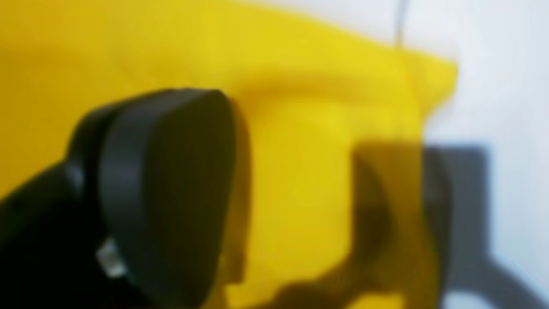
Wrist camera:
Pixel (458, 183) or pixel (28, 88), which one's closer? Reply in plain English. Looking at pixel (28, 88) and pixel (458, 183), what sits nearer the lens is pixel (458, 183).
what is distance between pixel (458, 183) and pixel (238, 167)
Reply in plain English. Measured in 3D, the distance from pixel (458, 183) to pixel (238, 167) is 57 mm.
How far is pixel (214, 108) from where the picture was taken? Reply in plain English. Pixel (214, 108) sits 99 mm from the camera.
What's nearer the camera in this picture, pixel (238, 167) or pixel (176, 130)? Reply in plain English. Comparing how far pixel (238, 167) and pixel (176, 130) are from the camera, the nearer is pixel (176, 130).
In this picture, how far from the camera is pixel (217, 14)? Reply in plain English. Pixel (217, 14) has a depth from the camera of 140 mm.
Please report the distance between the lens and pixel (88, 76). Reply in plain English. From the viewpoint of this photo, pixel (88, 76) is 153 mm away.
